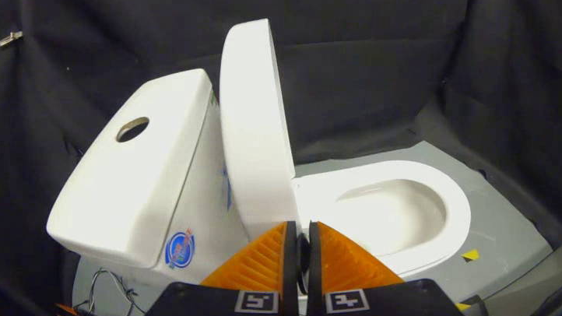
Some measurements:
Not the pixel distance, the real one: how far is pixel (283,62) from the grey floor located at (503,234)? 1194mm
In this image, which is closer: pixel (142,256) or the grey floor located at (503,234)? pixel (142,256)
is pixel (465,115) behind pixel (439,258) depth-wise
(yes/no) yes
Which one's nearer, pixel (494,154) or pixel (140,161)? pixel (140,161)
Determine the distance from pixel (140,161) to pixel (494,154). 1391mm
